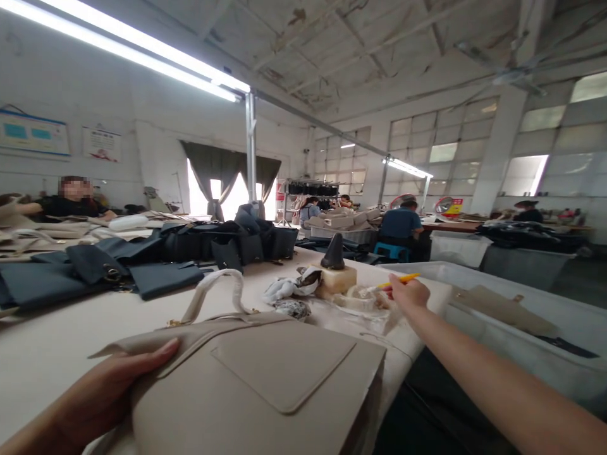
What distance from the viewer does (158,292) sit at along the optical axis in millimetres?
539

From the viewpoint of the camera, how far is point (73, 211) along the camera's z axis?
5.870 feet

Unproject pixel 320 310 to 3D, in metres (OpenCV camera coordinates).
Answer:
(0.042, 0.279, 0.512)

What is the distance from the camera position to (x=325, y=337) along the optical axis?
11.41 inches

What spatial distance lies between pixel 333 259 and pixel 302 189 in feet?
21.474

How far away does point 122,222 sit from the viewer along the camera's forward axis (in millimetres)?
1322

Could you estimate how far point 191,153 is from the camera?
621.8 cm

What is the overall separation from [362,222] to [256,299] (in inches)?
113.78

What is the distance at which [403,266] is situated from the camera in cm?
117.8

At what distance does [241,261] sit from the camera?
2.659ft

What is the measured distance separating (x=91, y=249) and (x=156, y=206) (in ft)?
15.241

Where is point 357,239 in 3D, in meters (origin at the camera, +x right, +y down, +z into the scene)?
(0.854, 0.245, 3.283)

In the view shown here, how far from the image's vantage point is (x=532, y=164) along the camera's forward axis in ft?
26.975

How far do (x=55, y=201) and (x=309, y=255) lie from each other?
251.0cm

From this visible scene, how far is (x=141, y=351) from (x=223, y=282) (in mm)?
311

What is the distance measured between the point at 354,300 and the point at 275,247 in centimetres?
50.7

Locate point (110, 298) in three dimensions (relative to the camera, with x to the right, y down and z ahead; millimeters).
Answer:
(-535, 262, 517)

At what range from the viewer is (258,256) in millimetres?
859
